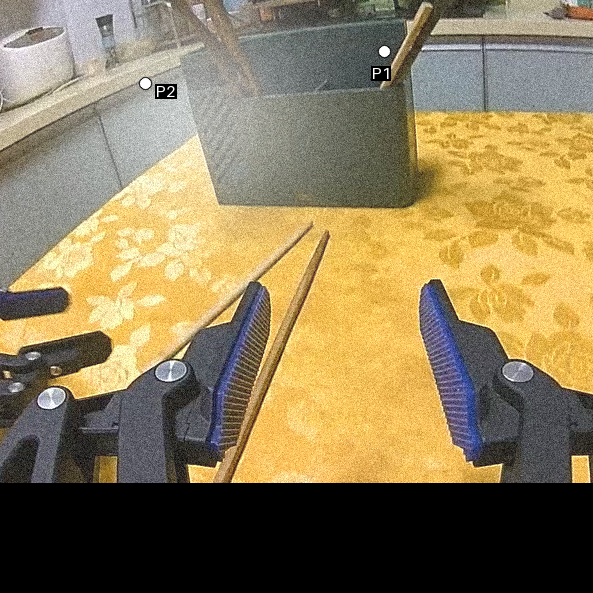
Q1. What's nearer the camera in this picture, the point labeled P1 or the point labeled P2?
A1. point labeled P1

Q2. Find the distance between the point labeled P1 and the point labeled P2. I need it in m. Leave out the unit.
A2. 0.827

